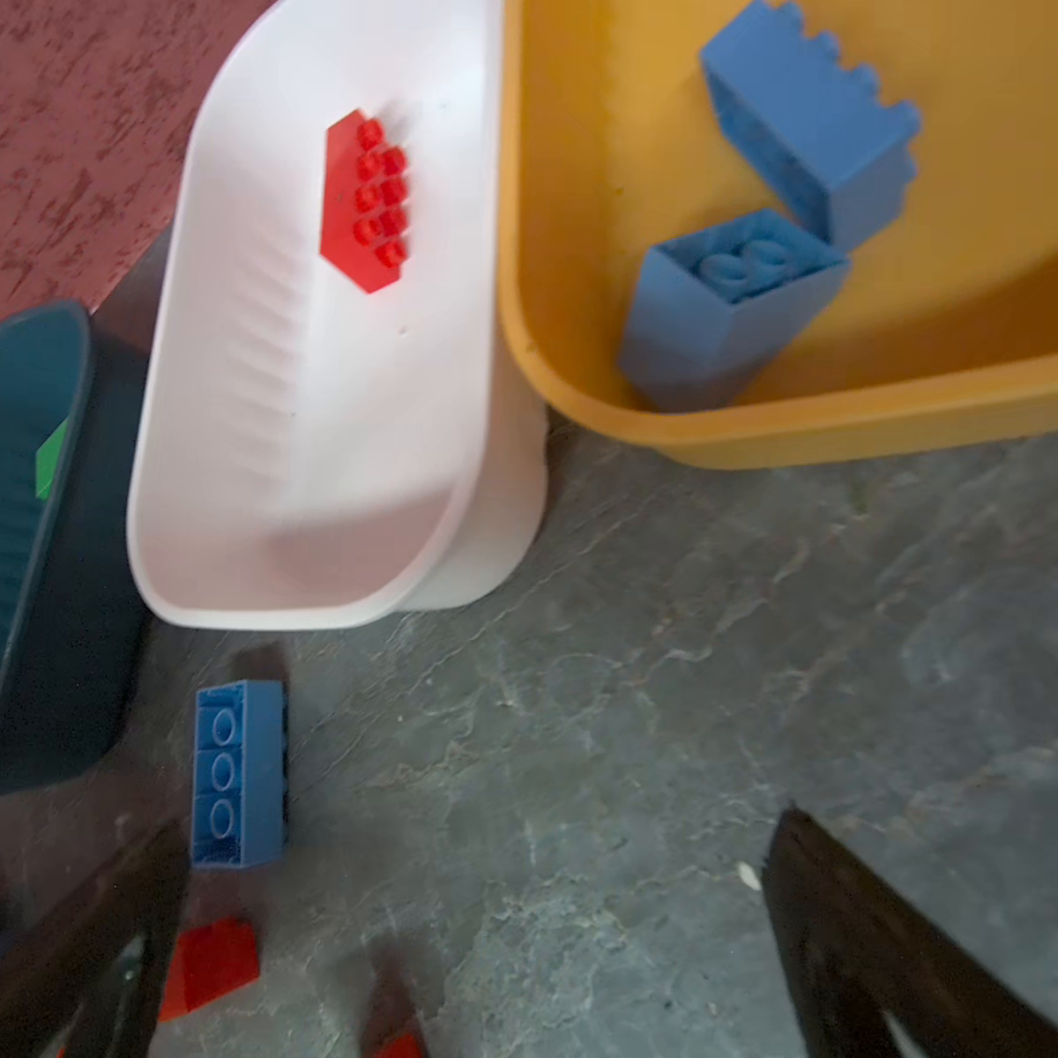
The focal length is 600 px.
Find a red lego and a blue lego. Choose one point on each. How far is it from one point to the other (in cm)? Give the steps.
Red lego: at (365, 214), depth ≈ 25.6 cm
Blue lego: at (806, 122), depth ≈ 15.1 cm
Offset across the image ≈ 13.3 cm
Depth offset = 25.6 - 15.1 = 10.5 cm
Total distance = sqrt(offset across the image^2 + depth offset^2) = sqrt(13.3^2 + 10.5^2) = 16.9 cm
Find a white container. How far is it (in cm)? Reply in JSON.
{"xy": [341, 460], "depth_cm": 26.6}
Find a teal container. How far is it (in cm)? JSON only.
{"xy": [12, 651], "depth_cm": 25.9}
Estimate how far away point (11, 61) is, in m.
0.339
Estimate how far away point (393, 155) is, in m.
0.270
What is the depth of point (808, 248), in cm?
16.5
